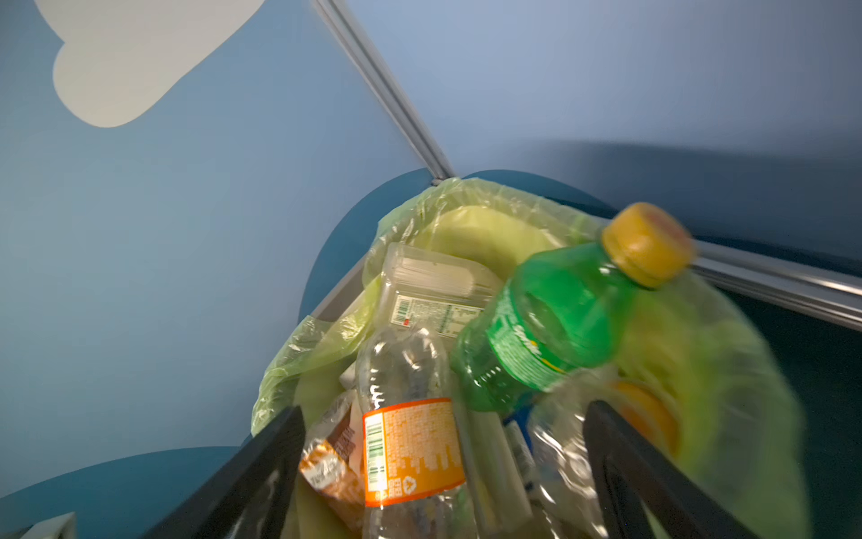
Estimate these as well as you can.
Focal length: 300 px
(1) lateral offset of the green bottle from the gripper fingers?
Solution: The sideways correction needed to align the end effector with the green bottle is 5.7 centimetres right.
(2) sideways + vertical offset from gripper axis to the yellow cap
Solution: Relative to where the gripper currently aims, the yellow cap lies 8.6 centimetres right and 3.7 centimetres up.
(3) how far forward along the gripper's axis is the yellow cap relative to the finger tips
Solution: Along where the gripper points, the separation between its tips and the yellow cap is 4.4 centimetres.
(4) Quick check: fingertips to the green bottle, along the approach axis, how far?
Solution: Counting only the direction the gripper points, the green bottle is ahead of the jaw tips by 5.0 centimetres.
